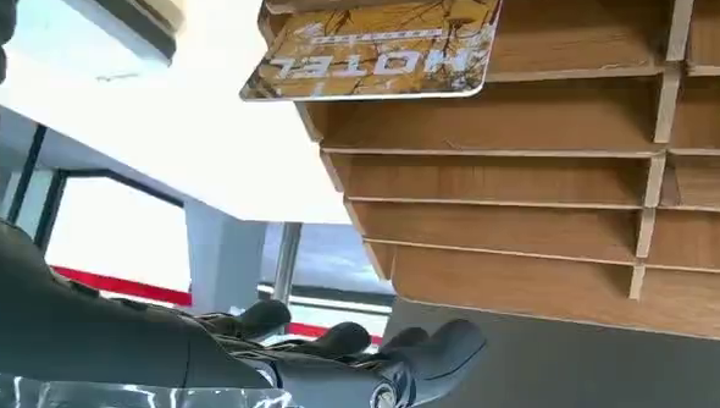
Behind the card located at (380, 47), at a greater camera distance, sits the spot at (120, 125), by 35.4 cm.
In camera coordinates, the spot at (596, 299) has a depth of 20.3 cm.
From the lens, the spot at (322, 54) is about 12.2 cm away.
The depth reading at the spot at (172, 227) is 378.5 cm.
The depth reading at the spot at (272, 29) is 14.7 cm.
